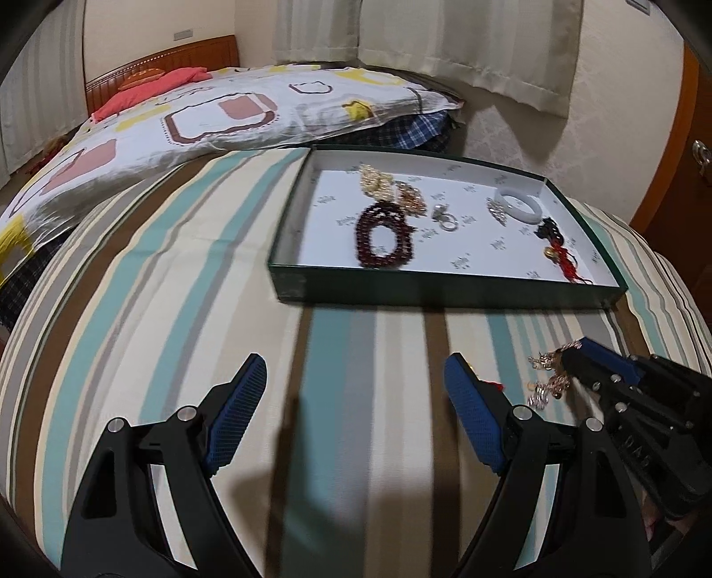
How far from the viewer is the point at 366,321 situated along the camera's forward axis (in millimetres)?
178

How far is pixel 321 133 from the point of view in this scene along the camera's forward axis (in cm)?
55.4

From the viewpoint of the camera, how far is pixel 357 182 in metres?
0.30

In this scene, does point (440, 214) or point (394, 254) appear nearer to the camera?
point (394, 254)

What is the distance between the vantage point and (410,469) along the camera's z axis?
0.12m

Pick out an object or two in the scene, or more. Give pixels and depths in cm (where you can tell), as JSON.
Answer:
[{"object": "wooden headboard", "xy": [200, 55]}, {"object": "bedspread", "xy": [155, 276], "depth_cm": 18.9}, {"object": "patterned quilt", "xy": [200, 116], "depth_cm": 44.3}]

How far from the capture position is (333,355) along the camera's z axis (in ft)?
0.53

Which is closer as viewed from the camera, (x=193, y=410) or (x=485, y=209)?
(x=193, y=410)

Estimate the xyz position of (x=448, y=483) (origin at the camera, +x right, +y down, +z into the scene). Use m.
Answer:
(0.049, 0.103, 0.111)

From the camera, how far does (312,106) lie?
21.88 inches

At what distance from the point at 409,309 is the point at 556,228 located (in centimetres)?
21.8

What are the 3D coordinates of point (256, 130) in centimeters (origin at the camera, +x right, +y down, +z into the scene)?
(-20.3, -31.7, 46.6)

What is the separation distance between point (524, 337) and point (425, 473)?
0.12 meters

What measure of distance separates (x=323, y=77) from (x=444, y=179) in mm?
675

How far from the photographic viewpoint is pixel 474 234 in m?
0.25

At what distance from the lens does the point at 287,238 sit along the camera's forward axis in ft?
0.66

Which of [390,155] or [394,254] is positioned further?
[390,155]
